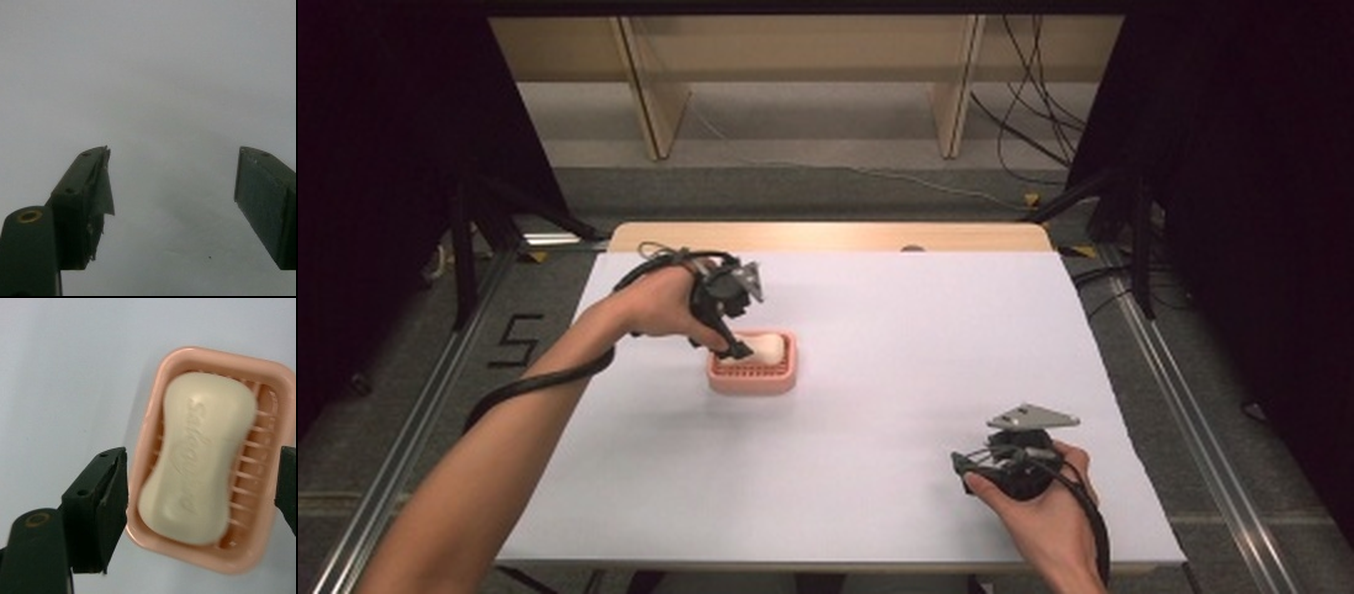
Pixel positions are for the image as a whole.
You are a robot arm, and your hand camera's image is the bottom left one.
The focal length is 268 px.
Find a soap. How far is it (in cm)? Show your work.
Location: (195, 460)
Edge pixels: (177, 540), (217, 375)
Size in pixels = √((217 − 177)² + (540 − 375)²) = 170 px
True size ≈ 9.5 cm
Distance from the camera = focal length × true size ÷ size in pixels = 268 × 9.5 ÷ 170 = 15.0 cm
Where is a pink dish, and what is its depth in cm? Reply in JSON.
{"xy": [282, 402], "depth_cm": 16.1}
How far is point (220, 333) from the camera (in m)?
0.18
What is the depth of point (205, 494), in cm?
14.3
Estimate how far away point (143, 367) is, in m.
0.19
